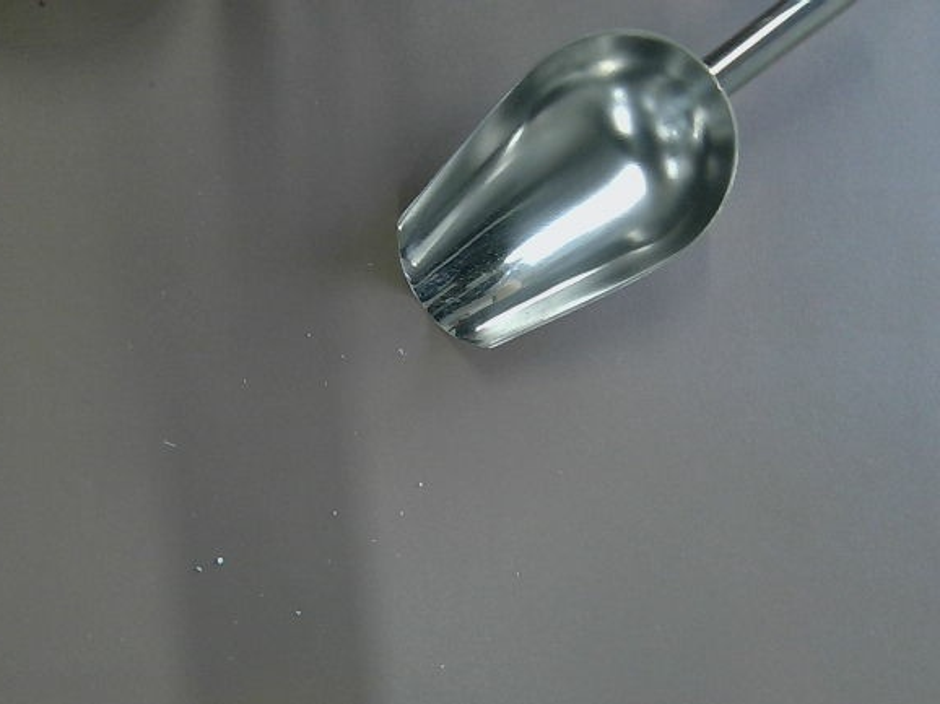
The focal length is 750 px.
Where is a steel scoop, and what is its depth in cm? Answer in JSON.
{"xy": [574, 186], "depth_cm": 31.3}
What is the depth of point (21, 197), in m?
0.36
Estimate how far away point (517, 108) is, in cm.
31.3
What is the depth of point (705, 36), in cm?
33.7
